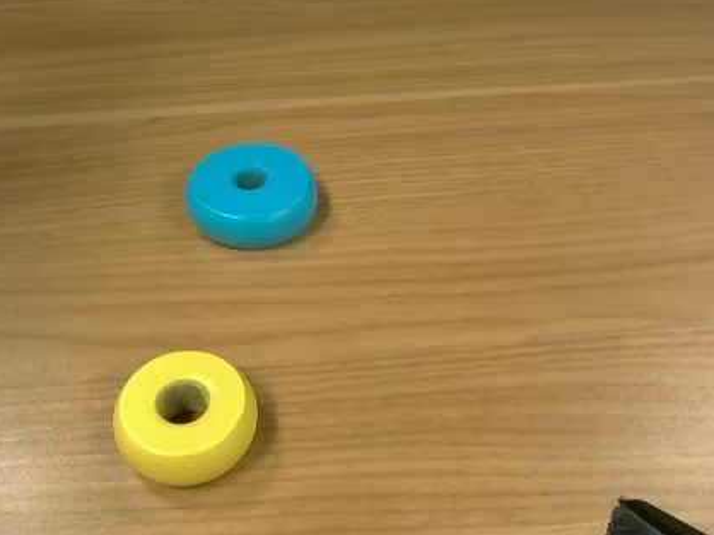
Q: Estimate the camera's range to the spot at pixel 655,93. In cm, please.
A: 43 cm.
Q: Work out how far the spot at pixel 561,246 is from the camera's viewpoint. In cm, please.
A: 32 cm.
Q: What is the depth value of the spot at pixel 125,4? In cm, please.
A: 49 cm.
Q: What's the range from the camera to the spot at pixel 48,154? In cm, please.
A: 35 cm.
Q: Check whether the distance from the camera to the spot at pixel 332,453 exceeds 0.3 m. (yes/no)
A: No.
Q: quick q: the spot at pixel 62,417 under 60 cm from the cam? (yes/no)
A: Yes.
